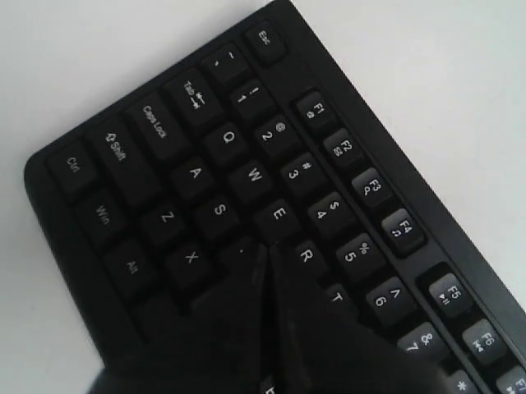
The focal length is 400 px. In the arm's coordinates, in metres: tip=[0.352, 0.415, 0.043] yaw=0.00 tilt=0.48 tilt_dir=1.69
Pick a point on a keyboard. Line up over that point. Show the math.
Keyboard: pixel (251, 144)
Spot straight below the gripper: (269, 280)
Gap right in the image ≈ -0.008 m
Gap up in the image ≈ 0.053 m
Image right, in the arm's axes = (cos(yaw), sin(yaw)) = (cos(0.00), sin(0.00)) = (1.000, 0.000)
Image up, in the arm's axes = (-sin(yaw), cos(yaw)) = (0.000, 1.000)
Move = gap right · image right + gap up · image up = -0.008 · (1.000, 0.000) + 0.053 · (0.000, 1.000) = (-0.008, 0.053) m
Goal = tip + move = (0.352, 0.415) + (-0.008, 0.053) = (0.344, 0.468) m
Length of the move = √((-0.008)² + 0.053²) = 0.054 m
Already lined up (within 0.02 m)? 0.054 ≥ 0.02, so no
